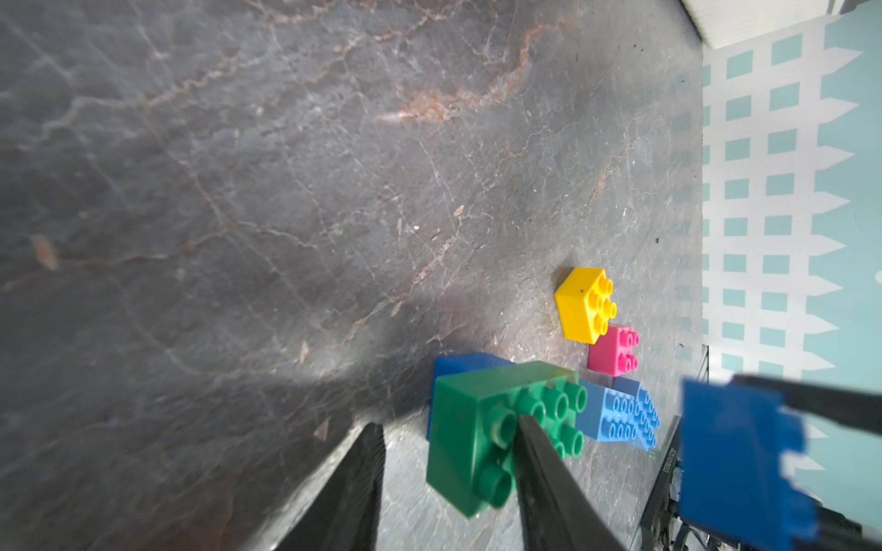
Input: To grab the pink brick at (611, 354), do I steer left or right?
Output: right
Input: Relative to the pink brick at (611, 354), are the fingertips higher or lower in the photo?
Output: lower
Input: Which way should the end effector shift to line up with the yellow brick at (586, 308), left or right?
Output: right
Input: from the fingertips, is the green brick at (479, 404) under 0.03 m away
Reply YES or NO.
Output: YES
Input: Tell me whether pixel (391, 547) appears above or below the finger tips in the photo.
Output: below
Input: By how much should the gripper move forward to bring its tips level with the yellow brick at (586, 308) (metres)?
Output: ~0.086 m
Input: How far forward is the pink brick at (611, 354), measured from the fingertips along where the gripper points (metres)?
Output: ~0.104 m
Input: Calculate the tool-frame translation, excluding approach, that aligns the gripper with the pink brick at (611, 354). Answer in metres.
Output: right by 0.116 m; down by 0.059 m
